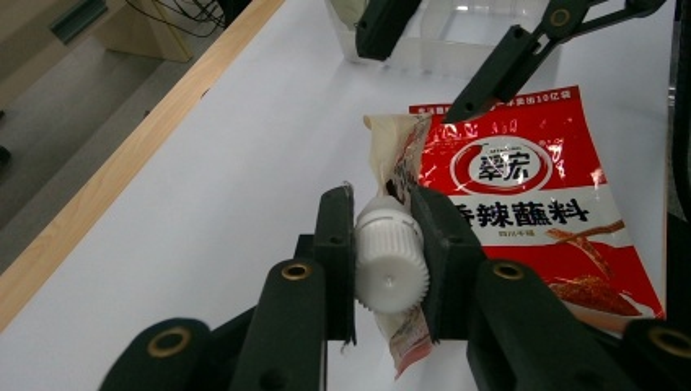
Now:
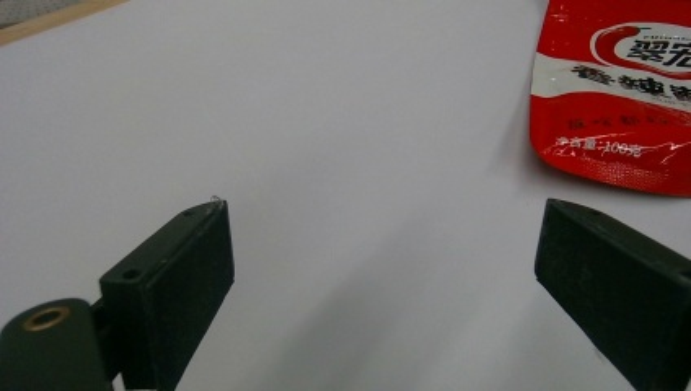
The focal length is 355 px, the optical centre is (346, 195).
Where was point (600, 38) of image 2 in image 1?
[457, 161]
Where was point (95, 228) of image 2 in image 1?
out of view
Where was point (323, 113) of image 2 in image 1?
hidden
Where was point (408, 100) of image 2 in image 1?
hidden
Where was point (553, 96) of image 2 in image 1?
hidden
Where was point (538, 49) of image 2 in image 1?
hidden
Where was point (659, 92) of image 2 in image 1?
[505, 217]
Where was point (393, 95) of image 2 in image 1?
hidden
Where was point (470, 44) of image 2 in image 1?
[364, 203]
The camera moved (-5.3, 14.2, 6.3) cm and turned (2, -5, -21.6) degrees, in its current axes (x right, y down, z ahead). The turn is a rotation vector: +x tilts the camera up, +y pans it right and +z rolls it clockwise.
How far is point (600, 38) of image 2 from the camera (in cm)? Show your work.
Match in image 1: (457, 161)
Lens distortion: small
Corrected for the turn = (457, 161) rotated by (-2, 5, 21.6) degrees = (494, 223)
Shift in y = 223 - 38 = 185 px
Pixels from centre = 223 - 195 = 28 px
Depth = (focal length * move down - pixels from centre * move ahead) / shift = (355 * 14.2 - 28 * 6.3) / 185 = (5041 - 176.4) / 185 = 4864.6 / 185 = 26.3 cm
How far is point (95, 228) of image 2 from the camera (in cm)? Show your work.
Match in image 1: out of view, so can't triangulate
Depth by eye ≈ 17.7 cm
